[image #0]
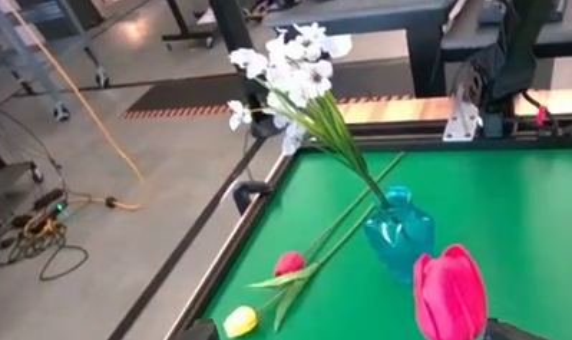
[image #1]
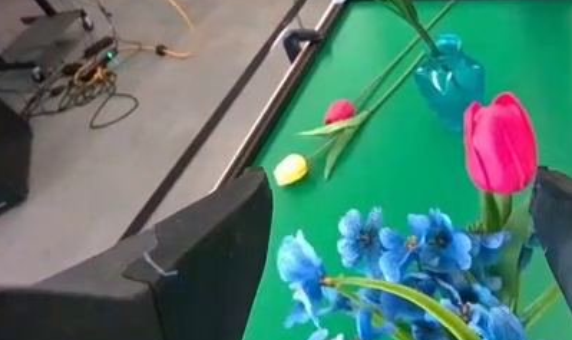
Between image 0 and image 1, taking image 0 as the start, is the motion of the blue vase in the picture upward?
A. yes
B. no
A. yes
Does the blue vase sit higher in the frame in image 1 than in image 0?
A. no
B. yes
B. yes
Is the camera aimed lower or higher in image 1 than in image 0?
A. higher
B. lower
B. lower
